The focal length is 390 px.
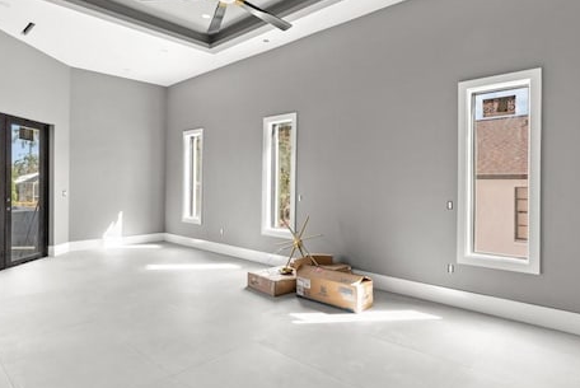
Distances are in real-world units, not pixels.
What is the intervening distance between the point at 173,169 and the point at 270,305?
5.37 meters

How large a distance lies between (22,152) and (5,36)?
184 centimetres

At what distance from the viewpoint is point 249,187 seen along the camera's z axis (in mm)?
6951

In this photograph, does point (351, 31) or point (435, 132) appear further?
point (351, 31)

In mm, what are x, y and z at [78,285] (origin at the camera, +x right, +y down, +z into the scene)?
(-2774, 1195, 5339)

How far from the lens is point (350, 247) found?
534cm

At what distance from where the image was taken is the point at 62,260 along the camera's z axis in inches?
276

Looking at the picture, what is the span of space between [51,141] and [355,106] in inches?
223

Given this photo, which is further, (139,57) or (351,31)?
(139,57)

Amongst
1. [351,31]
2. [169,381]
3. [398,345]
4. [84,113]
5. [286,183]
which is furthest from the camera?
[84,113]

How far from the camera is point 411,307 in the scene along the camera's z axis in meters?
4.29

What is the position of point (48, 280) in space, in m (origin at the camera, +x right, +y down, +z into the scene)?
(-3.31, 1.18, 5.62)

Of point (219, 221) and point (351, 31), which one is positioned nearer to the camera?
point (351, 31)

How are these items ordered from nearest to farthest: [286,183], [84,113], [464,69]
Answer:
[464,69], [286,183], [84,113]

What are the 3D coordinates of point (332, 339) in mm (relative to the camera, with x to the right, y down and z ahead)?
(385, 1283, 3503)

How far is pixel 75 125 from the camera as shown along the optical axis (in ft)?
25.6

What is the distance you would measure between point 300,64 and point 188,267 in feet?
12.0

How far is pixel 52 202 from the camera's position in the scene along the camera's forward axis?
7.39 meters

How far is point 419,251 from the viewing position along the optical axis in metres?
4.59

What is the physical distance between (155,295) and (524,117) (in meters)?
4.59

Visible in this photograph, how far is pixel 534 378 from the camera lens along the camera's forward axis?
274 centimetres

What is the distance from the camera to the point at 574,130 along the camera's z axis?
3.42 meters

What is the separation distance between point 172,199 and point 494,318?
7.00m
